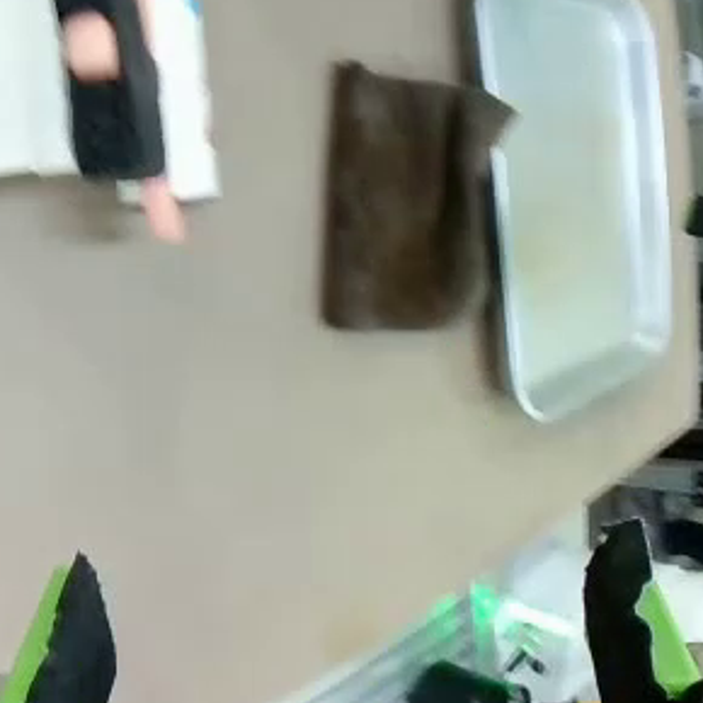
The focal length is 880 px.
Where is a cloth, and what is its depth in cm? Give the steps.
Position in the image: (408, 139)
Edges: (394, 327), (424, 82)
Apparent size = sqrt((424 - 394)^2 + (327 - 82)^2) = 247 px
True size: about 16.1 cm
Distance from the camera = focal length * true size / apparent size = 880 * 16.1 / 247 = 57.4 cm
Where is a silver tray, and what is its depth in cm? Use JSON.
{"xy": [566, 42], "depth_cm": 71.6}
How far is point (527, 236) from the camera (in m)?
0.67
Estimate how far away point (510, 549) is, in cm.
67.4
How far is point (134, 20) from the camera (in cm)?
27.1
